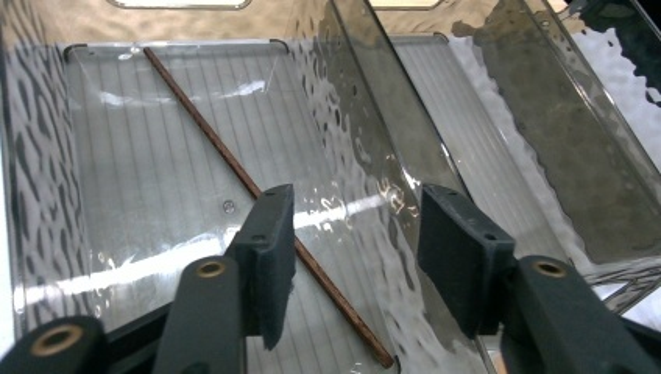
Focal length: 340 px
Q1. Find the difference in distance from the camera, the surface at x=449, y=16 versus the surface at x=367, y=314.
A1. Approximately 109 mm.

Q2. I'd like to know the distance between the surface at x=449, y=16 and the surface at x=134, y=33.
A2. Approximately 266 mm.

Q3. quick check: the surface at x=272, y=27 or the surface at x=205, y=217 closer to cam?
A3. The surface at x=205, y=217.

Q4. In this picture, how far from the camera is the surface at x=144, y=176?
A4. Approximately 197 mm.

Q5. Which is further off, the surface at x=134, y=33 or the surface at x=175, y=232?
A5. The surface at x=134, y=33.

